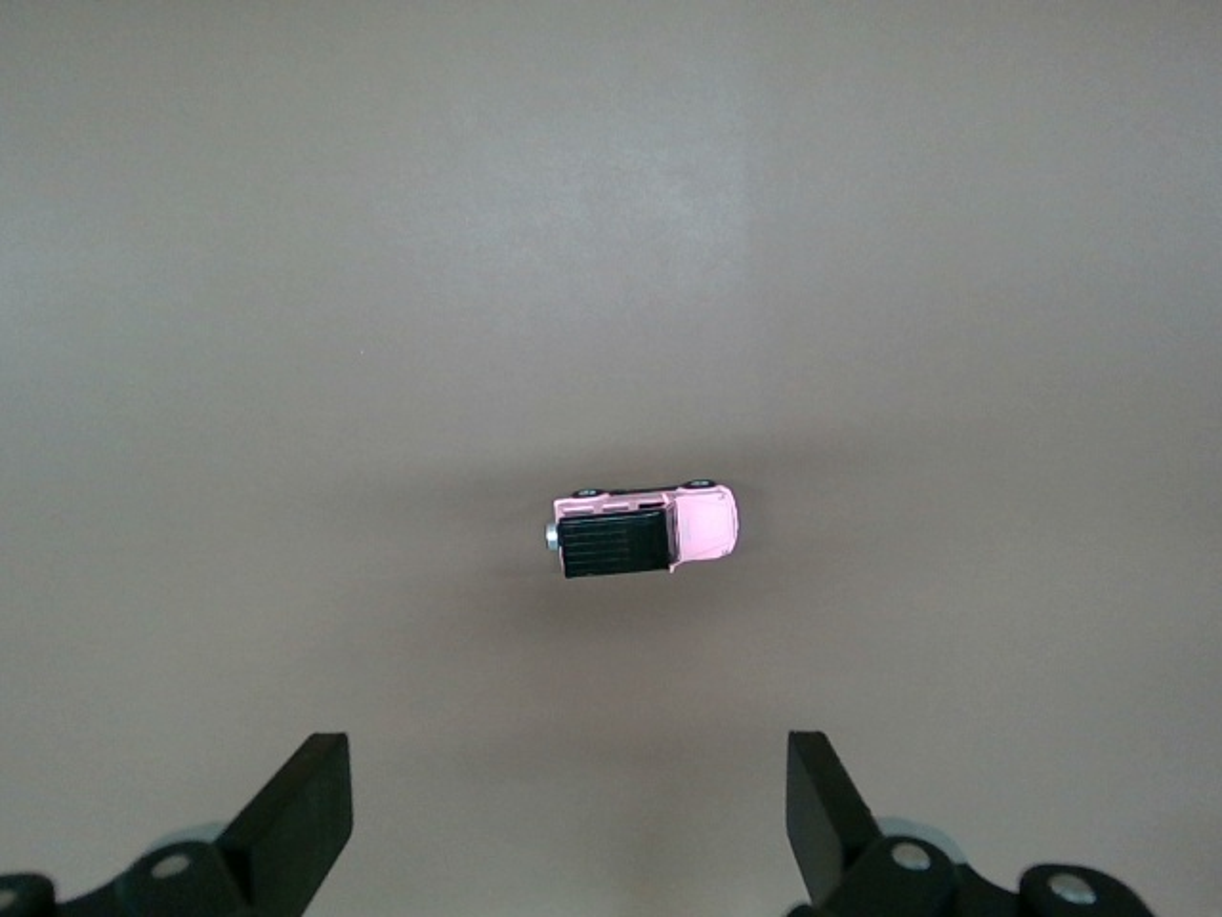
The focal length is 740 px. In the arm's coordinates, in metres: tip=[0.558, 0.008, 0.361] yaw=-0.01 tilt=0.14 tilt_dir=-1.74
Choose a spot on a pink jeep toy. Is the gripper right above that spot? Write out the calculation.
Pink jeep toy: pixel (604, 533)
Spot straight below the gripper: (613, 439)
Offset right in the picture ≈ -0.005 m
Offset up in the picture ≈ -0.046 m
Picture right, in the arm's axes = (cos(yaw), sin(yaw)) = (cos(-0.01), sin(-0.01)) = (1.000, -0.010)
Picture up, in the arm's axes = (-sin(yaw), cos(yaw)) = (0.010, 1.000)
Move = offset right × picture right + offset up × picture up = -0.005 × (1.000, -0.010) + (-0.046) × (0.010, 1.000) = (-0.005, -0.046) m
Target = tip + move = (0.558, 0.008) + (-0.005, -0.046) = (0.553, -0.038) m
Length of the move = √((-0.005)² + (-0.046)²) = 0.046 m
Lined up (within 0.02 m)? 0.046 ≥ 0.02, so no
